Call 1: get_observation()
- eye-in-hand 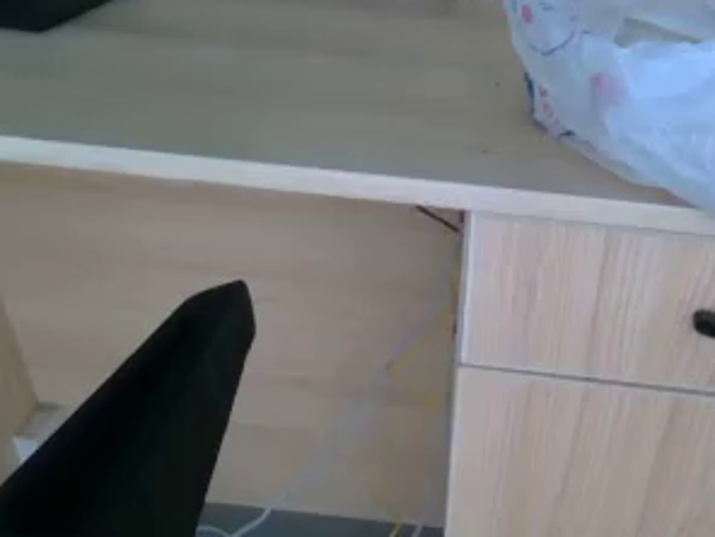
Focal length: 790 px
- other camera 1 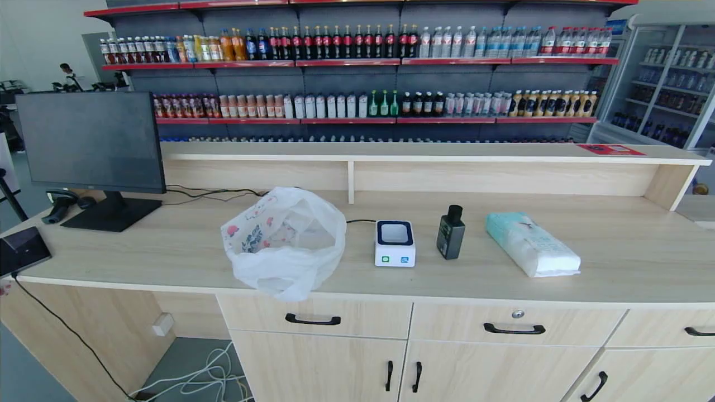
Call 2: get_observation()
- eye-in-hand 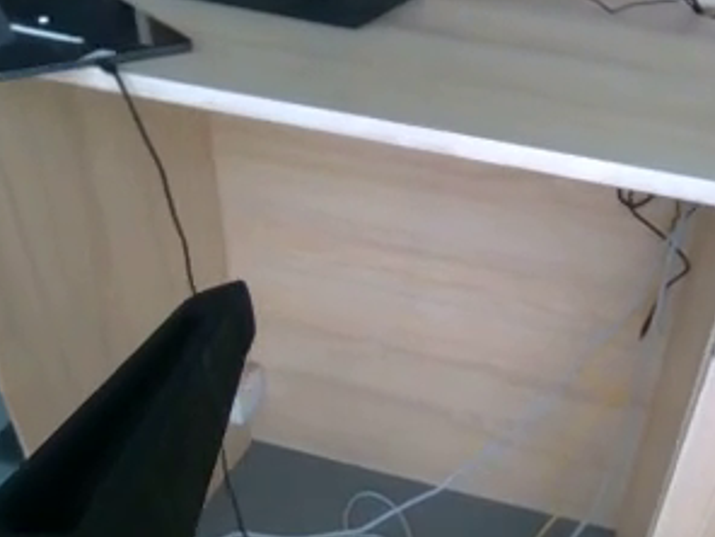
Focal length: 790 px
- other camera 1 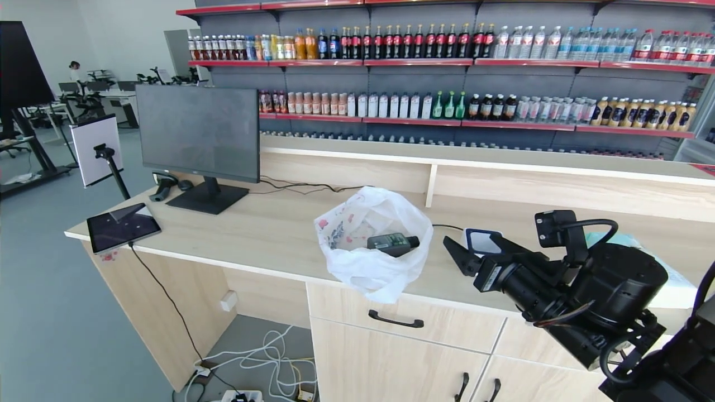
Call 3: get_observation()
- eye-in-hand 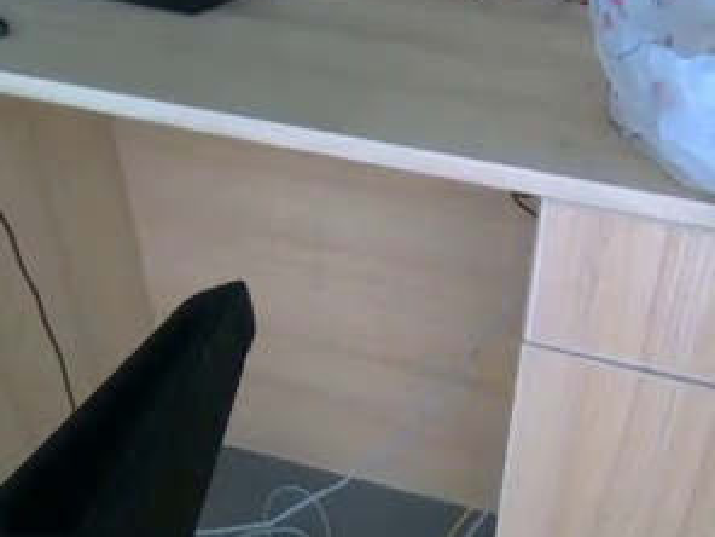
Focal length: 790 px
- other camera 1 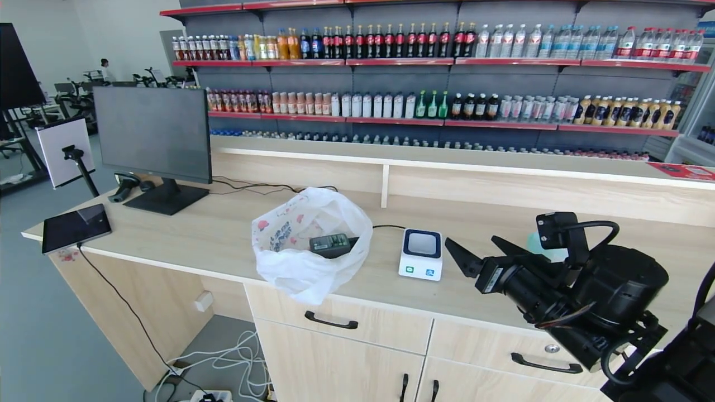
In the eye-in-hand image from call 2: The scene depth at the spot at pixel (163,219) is 118.7 centimeters.
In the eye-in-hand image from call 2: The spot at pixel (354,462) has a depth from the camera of 152.2 centimeters.
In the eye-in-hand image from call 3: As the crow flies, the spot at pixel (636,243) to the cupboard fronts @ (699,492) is 24.1 centimeters.
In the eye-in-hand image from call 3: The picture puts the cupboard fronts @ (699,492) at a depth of 61.8 centimeters.
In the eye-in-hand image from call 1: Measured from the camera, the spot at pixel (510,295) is 53.6 centimeters away.
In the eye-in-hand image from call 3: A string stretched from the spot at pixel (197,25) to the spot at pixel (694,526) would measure 63.0 centimeters.
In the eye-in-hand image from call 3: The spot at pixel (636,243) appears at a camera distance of 53.0 centimeters.
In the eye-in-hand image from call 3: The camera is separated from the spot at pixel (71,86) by 64.9 centimeters.
